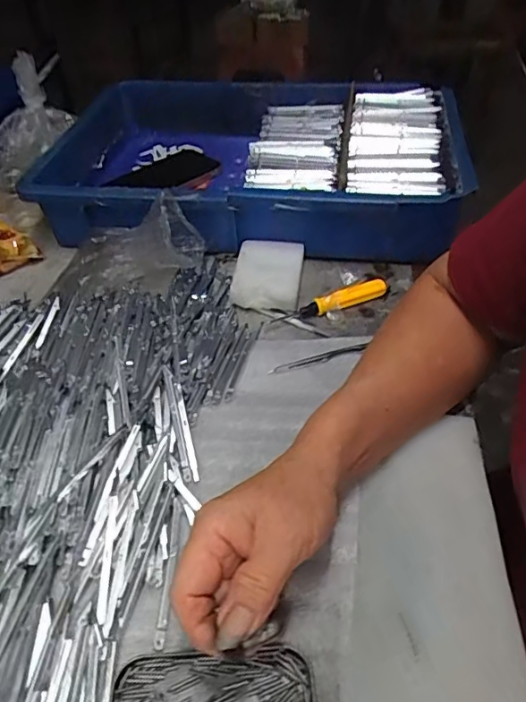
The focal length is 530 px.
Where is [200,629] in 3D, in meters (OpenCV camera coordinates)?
(-0.028, 0.125, 0.238)

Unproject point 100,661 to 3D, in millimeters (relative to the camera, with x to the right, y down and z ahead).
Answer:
(-85, 163, 278)

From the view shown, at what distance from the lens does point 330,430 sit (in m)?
0.303

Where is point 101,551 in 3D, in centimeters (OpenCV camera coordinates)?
(-9.5, 11.8, 31.3)

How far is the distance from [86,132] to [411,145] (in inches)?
13.25

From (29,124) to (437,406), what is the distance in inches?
18.74

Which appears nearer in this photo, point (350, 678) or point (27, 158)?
point (350, 678)

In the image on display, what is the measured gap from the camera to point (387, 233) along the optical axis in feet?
1.611

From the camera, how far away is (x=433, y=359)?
344 millimetres

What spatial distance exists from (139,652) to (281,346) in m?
0.242

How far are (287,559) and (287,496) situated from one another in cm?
3.0

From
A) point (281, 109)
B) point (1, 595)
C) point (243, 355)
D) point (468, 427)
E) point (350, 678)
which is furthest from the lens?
point (281, 109)

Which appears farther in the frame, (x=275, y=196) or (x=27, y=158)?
(x=27, y=158)

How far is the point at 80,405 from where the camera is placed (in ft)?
1.206

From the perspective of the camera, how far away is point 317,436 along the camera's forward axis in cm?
30.1

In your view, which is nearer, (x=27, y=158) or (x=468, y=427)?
(x=468, y=427)

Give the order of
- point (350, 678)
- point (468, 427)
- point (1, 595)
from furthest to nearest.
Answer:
point (468, 427)
point (1, 595)
point (350, 678)

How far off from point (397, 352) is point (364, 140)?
0.276 metres

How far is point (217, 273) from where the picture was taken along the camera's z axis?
51.5 centimetres

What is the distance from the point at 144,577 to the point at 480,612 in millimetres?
185

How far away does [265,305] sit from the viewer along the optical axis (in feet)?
1.525

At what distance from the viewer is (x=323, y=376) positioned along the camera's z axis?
0.414 m

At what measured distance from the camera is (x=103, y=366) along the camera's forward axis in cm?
39.3
